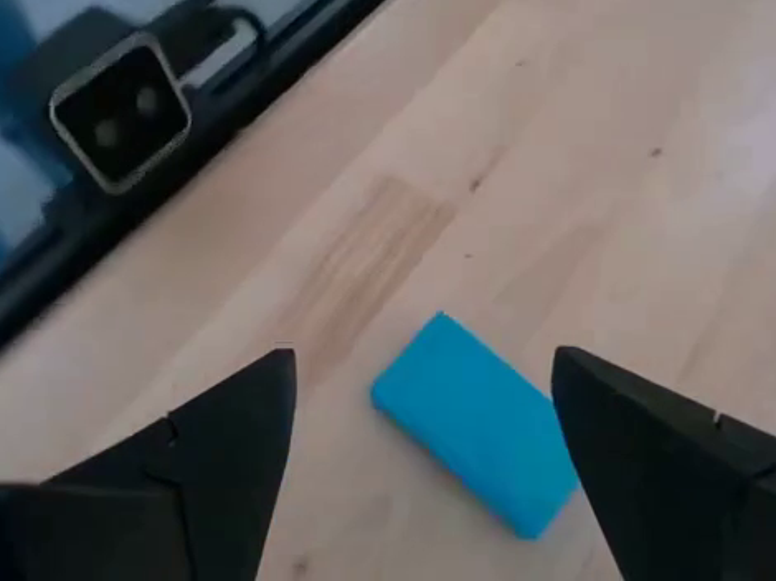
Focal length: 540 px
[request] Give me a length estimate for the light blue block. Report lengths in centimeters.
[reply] ~6.2 cm.
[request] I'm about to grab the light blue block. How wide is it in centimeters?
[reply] ~3.5 cm.
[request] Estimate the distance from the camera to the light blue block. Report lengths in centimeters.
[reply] ~16.0 cm.
